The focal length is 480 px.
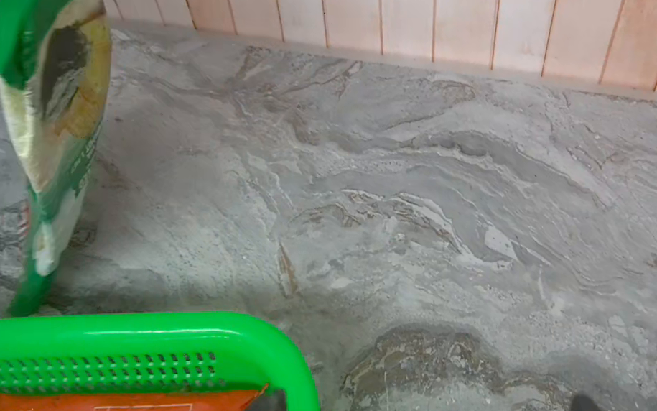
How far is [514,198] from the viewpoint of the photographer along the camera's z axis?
1.450ft

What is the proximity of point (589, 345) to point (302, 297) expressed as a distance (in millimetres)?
231

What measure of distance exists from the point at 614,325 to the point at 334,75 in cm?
39.9

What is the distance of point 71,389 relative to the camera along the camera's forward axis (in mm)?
350

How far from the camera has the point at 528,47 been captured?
54.5cm

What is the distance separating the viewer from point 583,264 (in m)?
0.391

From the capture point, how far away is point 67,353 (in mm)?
327

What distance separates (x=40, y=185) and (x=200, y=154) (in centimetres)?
20.7

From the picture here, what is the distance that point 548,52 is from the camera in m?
0.538

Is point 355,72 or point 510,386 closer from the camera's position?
point 510,386

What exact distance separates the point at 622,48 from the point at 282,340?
48.7 centimetres

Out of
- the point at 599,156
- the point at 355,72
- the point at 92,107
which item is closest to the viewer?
the point at 92,107

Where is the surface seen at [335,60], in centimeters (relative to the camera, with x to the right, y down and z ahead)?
(1.2, -17.4, 61.0)

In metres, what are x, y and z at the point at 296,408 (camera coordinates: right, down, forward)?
(-0.013, 0.096, 0.272)

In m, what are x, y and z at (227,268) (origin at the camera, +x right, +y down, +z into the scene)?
(-0.081, 0.047, 0.450)

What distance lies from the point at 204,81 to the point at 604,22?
48.4 cm

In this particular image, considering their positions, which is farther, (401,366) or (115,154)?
(115,154)

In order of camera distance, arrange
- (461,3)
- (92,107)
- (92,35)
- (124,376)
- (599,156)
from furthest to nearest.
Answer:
(461,3), (599,156), (92,107), (92,35), (124,376)

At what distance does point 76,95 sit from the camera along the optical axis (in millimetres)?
364

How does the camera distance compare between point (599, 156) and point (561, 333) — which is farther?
point (599, 156)

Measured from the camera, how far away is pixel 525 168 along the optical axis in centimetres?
45.9

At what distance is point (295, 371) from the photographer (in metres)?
0.283

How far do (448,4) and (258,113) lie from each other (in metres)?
0.253
